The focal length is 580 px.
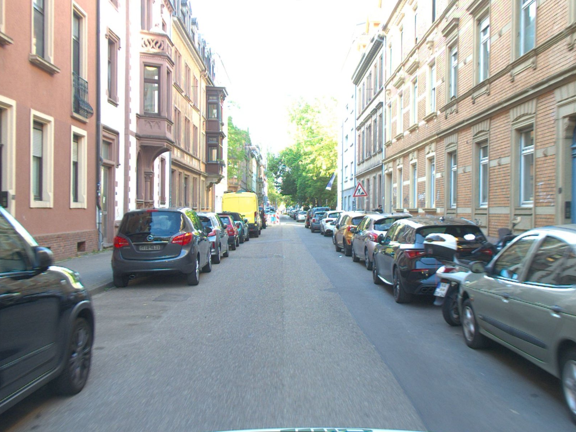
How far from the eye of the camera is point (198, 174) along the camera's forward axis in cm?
4152

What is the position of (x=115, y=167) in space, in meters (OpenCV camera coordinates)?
(-6.25, -1.66, 21.09)

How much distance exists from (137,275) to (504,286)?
307 inches

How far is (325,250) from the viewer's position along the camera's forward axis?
2367 cm

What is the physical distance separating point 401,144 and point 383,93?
5.64 m

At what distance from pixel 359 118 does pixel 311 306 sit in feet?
121

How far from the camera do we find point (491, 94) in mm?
16671

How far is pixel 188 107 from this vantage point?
37457mm

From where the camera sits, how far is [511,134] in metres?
15.2

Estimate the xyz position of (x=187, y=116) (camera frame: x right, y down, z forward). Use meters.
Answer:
(-6.38, -6.00, 37.00)

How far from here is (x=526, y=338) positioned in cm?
533

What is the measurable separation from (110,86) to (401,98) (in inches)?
596

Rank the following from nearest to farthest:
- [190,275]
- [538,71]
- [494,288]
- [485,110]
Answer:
[494,288], [190,275], [538,71], [485,110]

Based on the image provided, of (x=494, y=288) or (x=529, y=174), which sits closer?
(x=494, y=288)

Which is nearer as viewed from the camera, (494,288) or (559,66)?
(494,288)

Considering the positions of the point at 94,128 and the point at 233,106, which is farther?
the point at 233,106

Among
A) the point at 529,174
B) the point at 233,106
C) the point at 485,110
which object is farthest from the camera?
the point at 233,106

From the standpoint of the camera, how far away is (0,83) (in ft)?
40.6

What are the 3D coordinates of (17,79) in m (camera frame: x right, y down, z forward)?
(-6.13, -2.94, 13.21)

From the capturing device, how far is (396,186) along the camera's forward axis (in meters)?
30.6

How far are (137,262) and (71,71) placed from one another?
24.8ft

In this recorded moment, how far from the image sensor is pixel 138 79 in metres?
23.8

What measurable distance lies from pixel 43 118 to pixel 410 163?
17.3 meters
